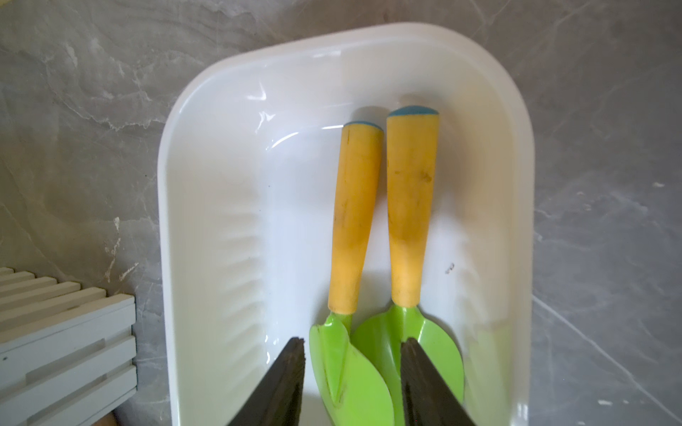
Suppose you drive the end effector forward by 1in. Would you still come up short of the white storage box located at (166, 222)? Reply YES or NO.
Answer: YES
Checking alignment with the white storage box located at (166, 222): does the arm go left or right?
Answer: left
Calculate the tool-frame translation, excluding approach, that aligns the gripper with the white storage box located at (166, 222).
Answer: left by 3.7in; up by 1.2in
